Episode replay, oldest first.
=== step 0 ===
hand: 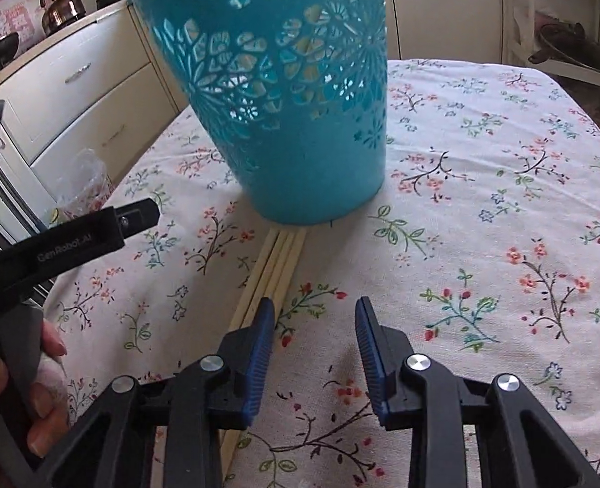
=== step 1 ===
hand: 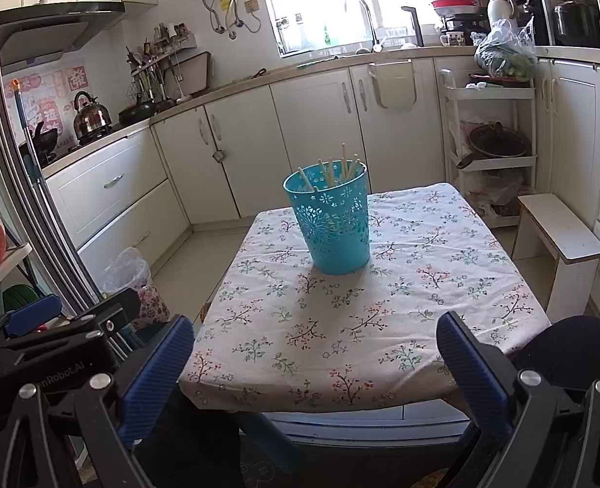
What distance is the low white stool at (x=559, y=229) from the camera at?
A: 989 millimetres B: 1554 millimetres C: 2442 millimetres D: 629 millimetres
D: 629 millimetres
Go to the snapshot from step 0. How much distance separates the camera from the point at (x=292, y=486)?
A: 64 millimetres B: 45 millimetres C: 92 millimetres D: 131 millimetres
C: 92 millimetres
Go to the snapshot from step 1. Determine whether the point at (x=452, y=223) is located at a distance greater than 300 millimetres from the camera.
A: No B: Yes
B: Yes
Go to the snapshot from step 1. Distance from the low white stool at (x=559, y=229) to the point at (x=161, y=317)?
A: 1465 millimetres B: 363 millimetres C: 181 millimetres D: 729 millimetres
A: 1465 millimetres
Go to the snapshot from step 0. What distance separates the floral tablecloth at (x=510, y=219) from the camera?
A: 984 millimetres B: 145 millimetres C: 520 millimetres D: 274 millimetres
B: 145 millimetres
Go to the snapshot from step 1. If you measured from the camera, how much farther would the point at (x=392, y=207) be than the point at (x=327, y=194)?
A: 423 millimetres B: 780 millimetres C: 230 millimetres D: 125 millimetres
C: 230 millimetres
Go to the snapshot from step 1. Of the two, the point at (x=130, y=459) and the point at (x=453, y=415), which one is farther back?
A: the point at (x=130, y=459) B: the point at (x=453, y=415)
B: the point at (x=453, y=415)
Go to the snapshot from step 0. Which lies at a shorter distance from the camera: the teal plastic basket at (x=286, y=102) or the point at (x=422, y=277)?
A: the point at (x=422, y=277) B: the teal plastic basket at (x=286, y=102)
B: the teal plastic basket at (x=286, y=102)
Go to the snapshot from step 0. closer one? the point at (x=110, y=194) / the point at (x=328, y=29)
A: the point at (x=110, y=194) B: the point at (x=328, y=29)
B: the point at (x=328, y=29)
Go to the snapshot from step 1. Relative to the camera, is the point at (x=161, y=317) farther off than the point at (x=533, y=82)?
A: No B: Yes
B: Yes
